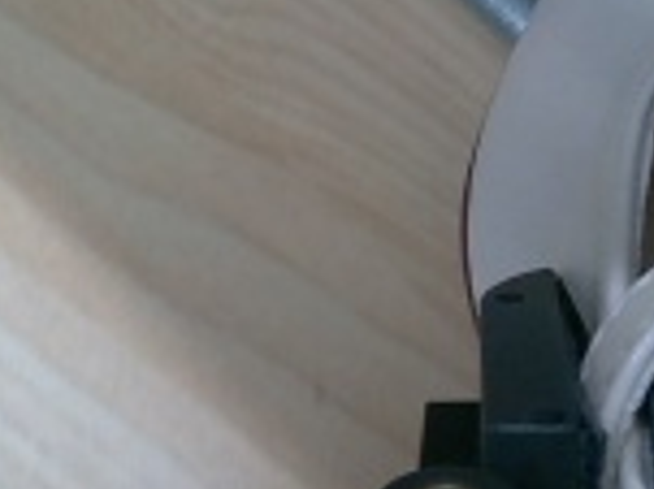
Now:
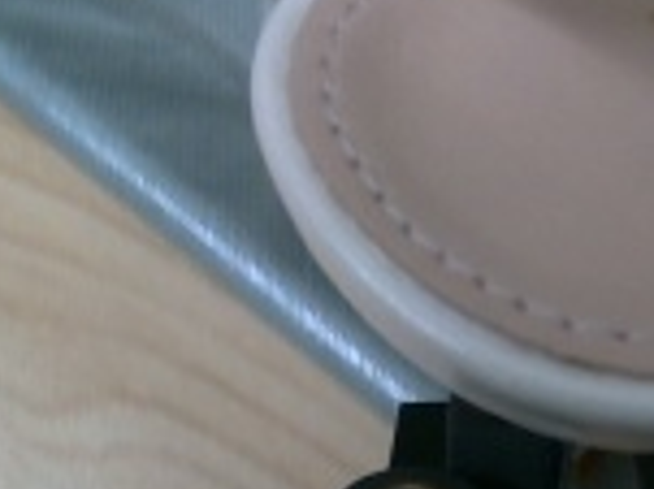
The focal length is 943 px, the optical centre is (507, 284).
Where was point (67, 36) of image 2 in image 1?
out of view
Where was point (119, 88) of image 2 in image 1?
out of view
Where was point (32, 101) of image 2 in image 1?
out of view
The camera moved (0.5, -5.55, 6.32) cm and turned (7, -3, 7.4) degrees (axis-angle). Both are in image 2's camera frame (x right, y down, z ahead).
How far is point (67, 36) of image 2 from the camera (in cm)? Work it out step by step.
In image 1: out of view, so can't triangulate
Depth by eye ≈ 15.4 cm
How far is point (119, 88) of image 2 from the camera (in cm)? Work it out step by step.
In image 1: out of view, so can't triangulate
Depth by eye ≈ 15.1 cm
